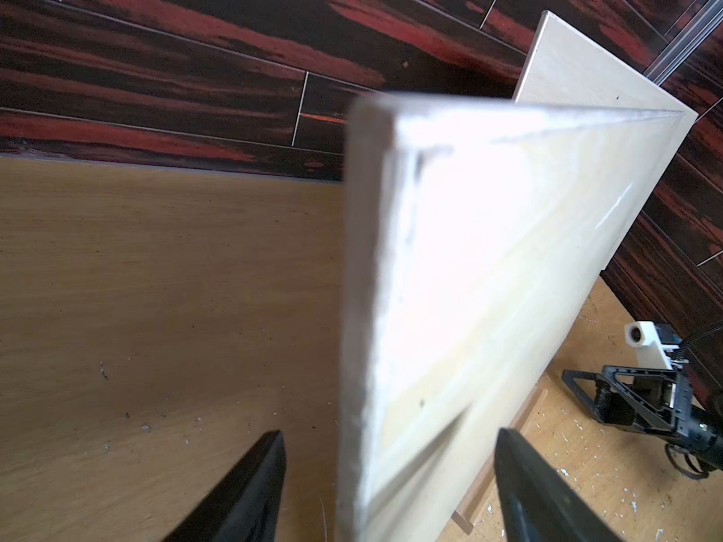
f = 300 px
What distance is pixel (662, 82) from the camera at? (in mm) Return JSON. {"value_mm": 620}
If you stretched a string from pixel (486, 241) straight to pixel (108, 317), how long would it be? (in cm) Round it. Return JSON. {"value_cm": 37}
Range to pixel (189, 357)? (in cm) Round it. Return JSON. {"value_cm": 31}
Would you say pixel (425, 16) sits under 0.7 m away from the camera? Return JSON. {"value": true}
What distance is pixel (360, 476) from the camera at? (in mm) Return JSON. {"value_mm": 61}
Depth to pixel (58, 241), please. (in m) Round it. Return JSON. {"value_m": 0.34}
